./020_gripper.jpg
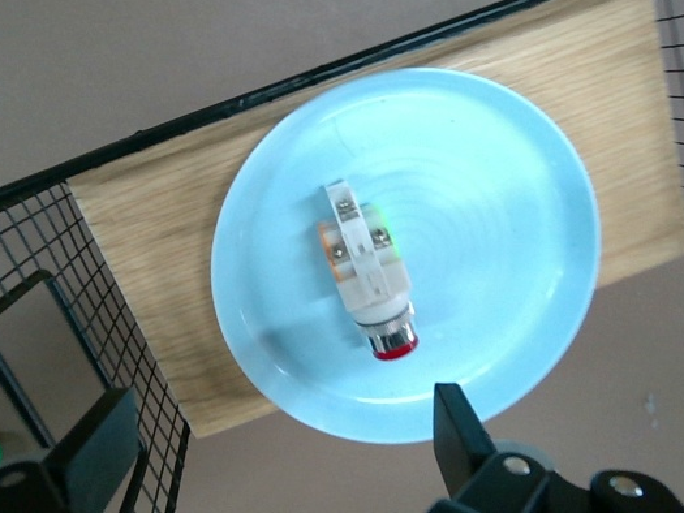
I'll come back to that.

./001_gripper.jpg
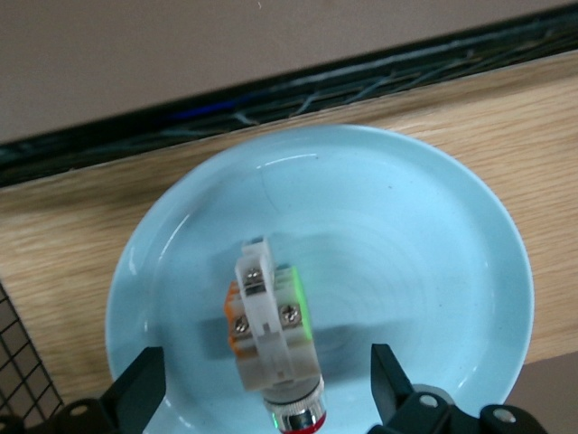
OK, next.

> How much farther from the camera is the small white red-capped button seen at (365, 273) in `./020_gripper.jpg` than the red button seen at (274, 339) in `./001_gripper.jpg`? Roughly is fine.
0.09 metres
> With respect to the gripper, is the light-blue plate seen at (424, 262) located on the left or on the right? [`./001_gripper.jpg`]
right
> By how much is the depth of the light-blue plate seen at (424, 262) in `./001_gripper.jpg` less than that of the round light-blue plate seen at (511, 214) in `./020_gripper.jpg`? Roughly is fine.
0.09 metres
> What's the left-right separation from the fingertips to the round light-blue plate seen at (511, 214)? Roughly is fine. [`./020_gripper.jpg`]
right by 0.11 metres
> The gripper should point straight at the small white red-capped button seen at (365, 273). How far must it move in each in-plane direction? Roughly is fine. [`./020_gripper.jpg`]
right by 0.03 metres, up by 0.03 metres
